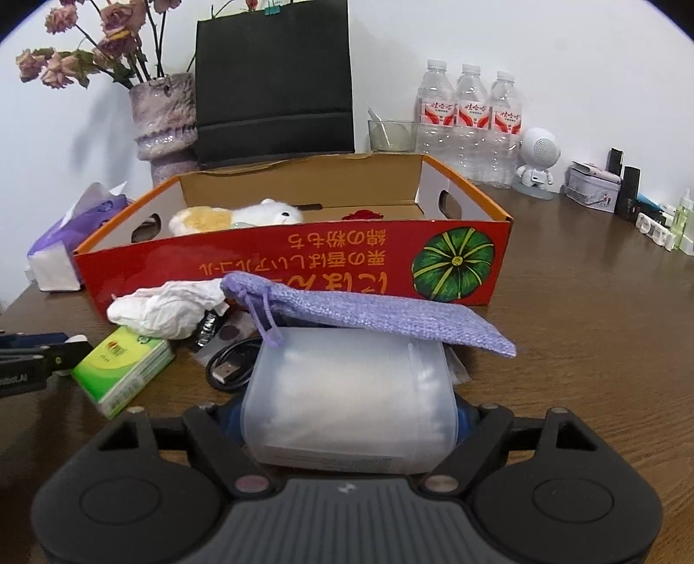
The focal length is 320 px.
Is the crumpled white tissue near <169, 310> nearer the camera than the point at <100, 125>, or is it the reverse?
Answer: The crumpled white tissue near <169, 310>.
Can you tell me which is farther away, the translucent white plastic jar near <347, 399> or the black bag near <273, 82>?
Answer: The black bag.
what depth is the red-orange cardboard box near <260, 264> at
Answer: 197 mm.
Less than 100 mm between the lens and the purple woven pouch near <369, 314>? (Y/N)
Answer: N.
